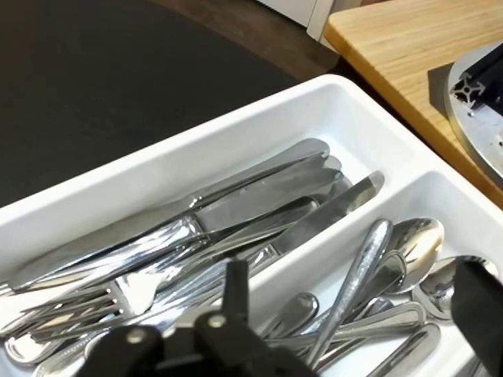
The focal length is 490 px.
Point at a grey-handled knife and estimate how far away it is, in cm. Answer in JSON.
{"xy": [92, 245], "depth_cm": 26.2}
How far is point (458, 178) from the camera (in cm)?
31.5
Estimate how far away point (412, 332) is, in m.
0.288
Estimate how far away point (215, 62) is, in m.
0.398
